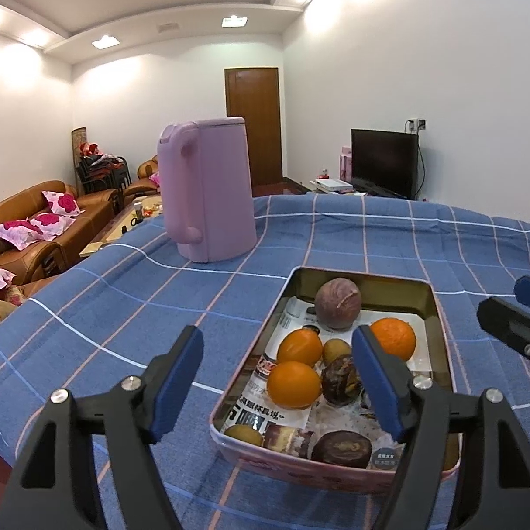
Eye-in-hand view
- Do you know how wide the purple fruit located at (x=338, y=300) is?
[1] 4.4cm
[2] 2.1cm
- [1] 4.4cm
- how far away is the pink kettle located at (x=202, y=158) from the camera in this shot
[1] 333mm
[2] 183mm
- [1] 333mm
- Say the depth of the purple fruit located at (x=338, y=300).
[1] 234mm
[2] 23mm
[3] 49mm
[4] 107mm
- [1] 234mm
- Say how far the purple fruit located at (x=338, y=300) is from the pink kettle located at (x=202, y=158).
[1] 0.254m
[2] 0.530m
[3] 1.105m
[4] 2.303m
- [1] 0.254m
